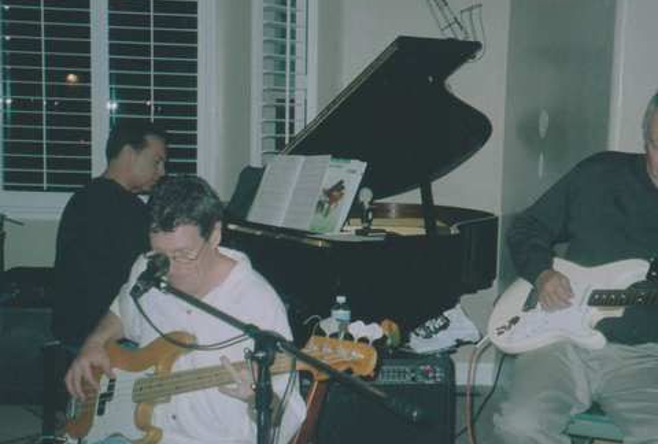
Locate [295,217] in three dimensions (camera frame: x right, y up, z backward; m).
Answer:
(-0.15, 0.02, -3.23)

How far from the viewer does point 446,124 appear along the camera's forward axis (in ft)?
11.5

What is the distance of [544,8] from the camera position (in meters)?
4.03

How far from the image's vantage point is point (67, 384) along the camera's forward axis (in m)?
2.14

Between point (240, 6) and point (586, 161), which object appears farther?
point (240, 6)

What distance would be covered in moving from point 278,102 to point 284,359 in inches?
144

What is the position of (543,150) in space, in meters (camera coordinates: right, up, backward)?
(1.20, 0.40, -3.96)

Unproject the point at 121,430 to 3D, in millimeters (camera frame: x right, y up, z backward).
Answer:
(-603, -608, -2067)

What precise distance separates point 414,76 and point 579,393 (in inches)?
62.4

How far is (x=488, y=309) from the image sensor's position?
4908mm

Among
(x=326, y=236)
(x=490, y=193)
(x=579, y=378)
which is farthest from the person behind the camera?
(x=490, y=193)

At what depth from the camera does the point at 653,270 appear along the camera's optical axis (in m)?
2.32

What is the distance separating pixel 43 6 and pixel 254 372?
187 inches

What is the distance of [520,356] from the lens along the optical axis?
8.37 feet

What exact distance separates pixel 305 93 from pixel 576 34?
2.20 metres

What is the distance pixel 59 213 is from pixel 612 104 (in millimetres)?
4145

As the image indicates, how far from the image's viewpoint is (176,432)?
79.7 inches

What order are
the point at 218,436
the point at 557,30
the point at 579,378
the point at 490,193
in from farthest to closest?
the point at 490,193 → the point at 557,30 → the point at 579,378 → the point at 218,436

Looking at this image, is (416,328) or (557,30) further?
(557,30)

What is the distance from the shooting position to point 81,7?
221 inches

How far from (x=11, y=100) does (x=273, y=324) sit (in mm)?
4417

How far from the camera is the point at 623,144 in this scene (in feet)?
9.88

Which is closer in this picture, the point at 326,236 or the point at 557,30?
the point at 326,236
